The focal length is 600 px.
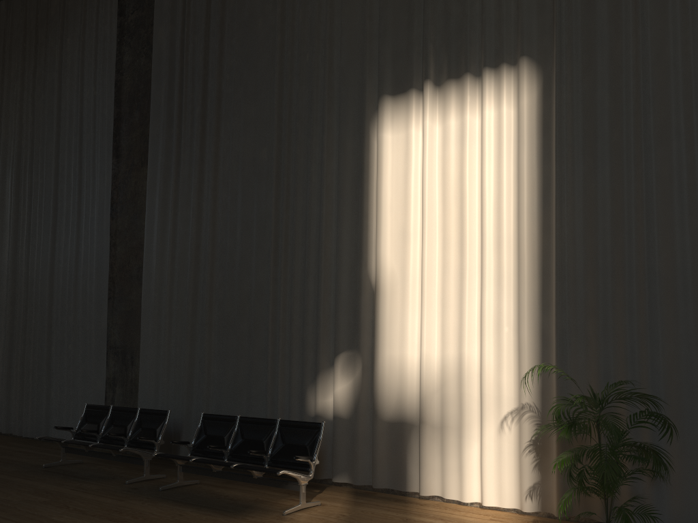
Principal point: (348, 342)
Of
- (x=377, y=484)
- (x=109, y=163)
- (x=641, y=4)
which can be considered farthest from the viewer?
(x=109, y=163)

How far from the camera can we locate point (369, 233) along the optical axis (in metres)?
6.80

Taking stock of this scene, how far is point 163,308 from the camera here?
882cm

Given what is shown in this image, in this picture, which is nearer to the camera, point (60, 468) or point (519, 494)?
point (519, 494)

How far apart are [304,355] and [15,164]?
787cm

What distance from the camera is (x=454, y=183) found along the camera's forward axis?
6.21 metres

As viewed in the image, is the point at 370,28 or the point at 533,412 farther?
the point at 370,28

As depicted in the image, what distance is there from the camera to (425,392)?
619 centimetres

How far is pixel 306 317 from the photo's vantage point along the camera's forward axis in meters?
7.19

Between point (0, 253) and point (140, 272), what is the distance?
4.13m

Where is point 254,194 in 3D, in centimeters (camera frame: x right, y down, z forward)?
(-123, -193, 781)

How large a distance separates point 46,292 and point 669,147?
32.2 feet

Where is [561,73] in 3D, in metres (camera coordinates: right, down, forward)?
(2.00, -2.54, 5.64)

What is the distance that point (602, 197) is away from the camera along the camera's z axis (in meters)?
5.36

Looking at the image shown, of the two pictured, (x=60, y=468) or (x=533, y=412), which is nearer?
(x=533, y=412)

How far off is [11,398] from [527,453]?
9.64 metres

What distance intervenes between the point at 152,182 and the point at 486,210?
541 cm

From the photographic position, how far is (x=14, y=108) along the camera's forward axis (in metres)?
11.5

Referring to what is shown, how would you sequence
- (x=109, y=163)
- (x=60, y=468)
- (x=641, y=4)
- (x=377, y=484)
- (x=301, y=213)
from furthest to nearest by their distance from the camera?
(x=109, y=163) > (x=60, y=468) > (x=301, y=213) > (x=377, y=484) > (x=641, y=4)

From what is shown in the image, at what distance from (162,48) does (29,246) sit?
4.51 meters

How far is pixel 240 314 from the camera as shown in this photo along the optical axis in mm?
7827

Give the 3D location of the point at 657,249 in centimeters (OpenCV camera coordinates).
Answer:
(264, -79, 512)

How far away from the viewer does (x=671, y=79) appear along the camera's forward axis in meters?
5.10
